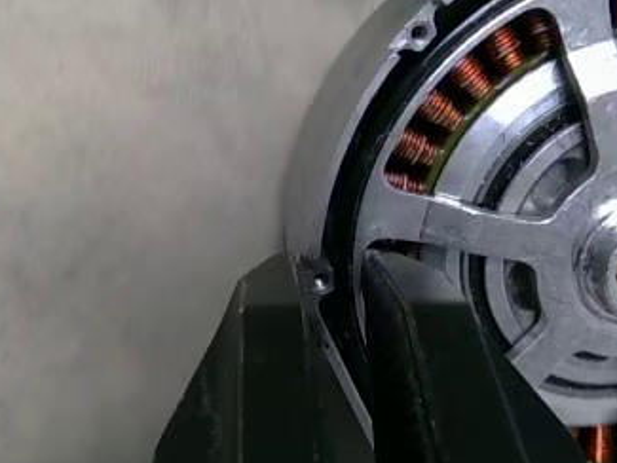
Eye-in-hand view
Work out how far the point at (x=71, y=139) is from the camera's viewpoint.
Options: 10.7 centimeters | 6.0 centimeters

10.7 centimeters

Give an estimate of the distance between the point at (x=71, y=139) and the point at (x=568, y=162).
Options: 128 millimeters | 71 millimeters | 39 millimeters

71 millimeters

